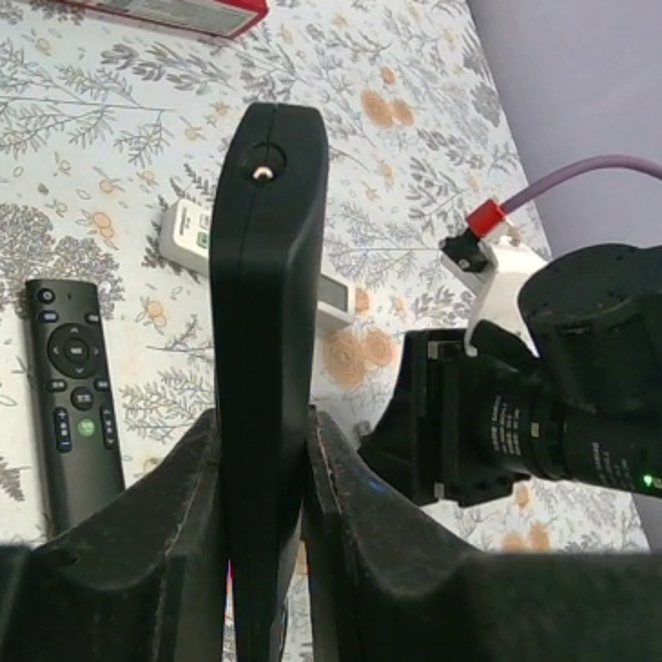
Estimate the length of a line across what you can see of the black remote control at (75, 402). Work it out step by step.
Actual size ≈ 3.7 cm
Endpoints: (37, 407), (111, 398)
Size in pixels = √((111 - 37)² + (407 - 398)²) = 75 px
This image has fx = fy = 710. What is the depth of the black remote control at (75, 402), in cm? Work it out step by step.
Distance = focal length × actual size / size in pixels = 710 × 3.7 / 75 = 35.0 cm
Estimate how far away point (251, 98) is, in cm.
53.7
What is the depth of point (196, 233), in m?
0.43
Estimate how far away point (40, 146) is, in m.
0.40
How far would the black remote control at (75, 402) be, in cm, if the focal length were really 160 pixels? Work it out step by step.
Distance = focal length × actual size / size in pixels = 160 × 3.7 / 75 = 7.9 cm
